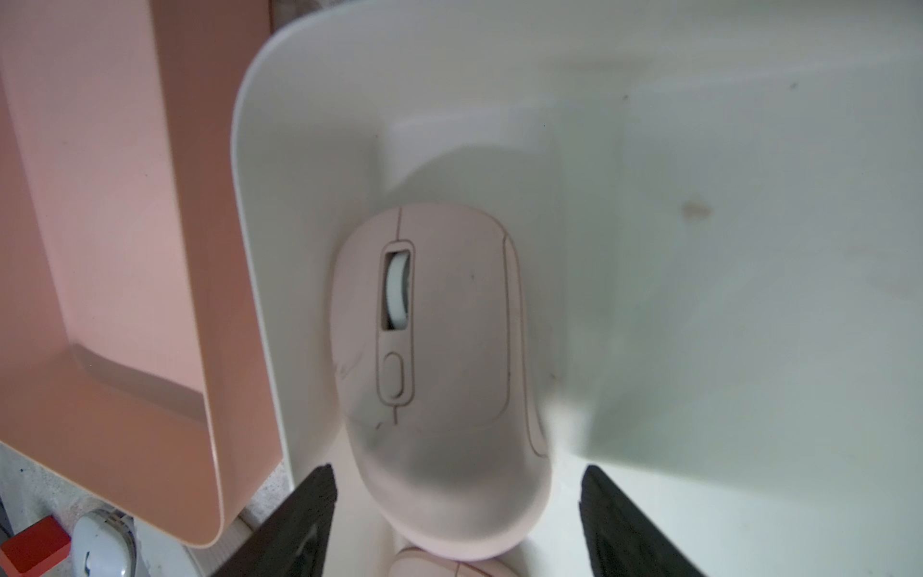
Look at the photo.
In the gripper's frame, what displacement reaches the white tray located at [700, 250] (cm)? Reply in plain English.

The fingertips will meet the white tray located at [700, 250] after a gripper-frame move of 6.2 cm right, 6.0 cm up and 1.5 cm forward.

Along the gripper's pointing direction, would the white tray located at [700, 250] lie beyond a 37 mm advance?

No

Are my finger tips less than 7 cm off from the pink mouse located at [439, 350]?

Yes

